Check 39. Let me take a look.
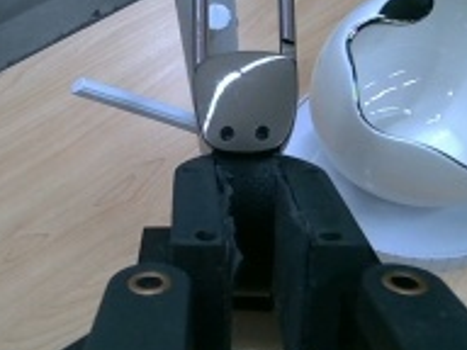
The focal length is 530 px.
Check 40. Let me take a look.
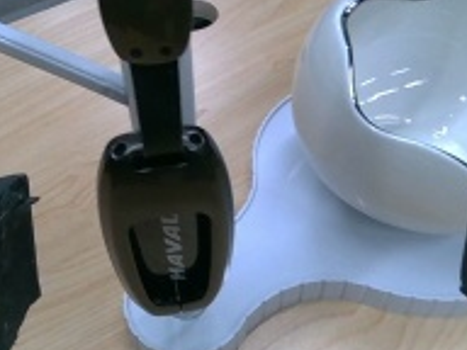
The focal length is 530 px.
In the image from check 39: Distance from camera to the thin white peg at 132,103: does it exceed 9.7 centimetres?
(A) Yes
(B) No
A
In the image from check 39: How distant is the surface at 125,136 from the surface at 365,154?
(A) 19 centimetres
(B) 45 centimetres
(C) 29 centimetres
A
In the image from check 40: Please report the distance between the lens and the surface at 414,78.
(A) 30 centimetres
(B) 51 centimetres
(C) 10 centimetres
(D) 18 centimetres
A
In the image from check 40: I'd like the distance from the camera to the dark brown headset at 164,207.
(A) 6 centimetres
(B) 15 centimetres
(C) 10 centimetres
B
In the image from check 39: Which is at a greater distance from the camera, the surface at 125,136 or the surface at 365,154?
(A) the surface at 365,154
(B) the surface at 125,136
B
